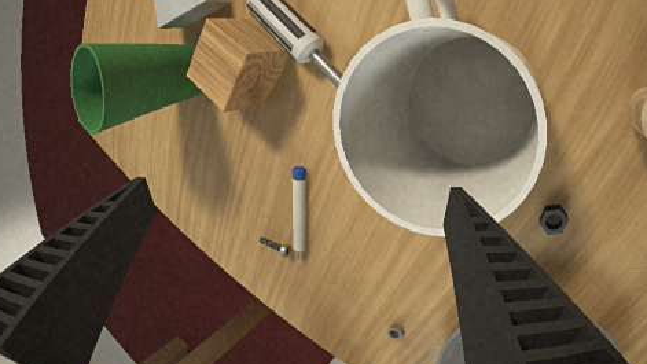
the block seen at (236, 63) range from camera (centimetres) ... 22
lens-to-pen seen at (300, 210) distance (centimetres) ... 29
further back: the mug seen at (438, 113) or the bolt seen at (277, 246) ... bolt
the screwdriver seen at (290, 30) vs the nut seen at (559, 224) closest ... nut
sensor-to-spot at pixel (517, 29) distance (centimetres) ... 17
